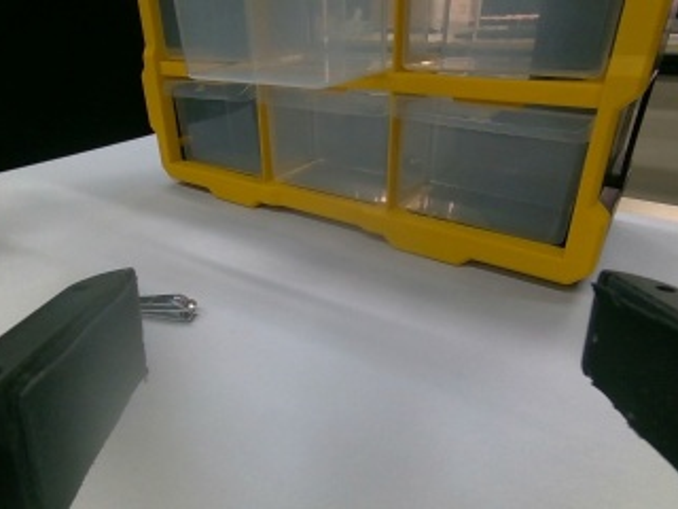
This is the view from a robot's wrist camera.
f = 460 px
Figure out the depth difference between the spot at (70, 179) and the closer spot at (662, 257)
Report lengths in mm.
163 mm
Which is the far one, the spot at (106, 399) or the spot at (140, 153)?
The spot at (140, 153)
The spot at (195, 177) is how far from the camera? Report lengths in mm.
438 mm
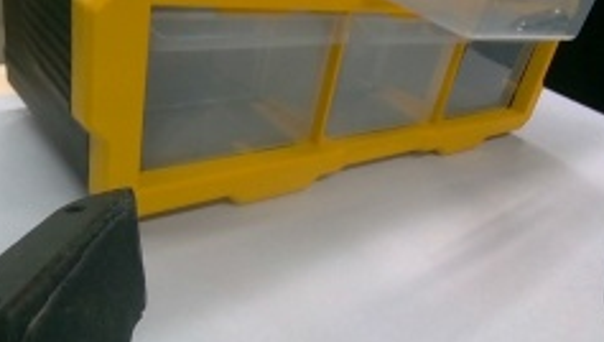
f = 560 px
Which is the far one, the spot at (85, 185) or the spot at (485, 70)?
The spot at (485, 70)
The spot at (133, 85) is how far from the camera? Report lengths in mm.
231 mm
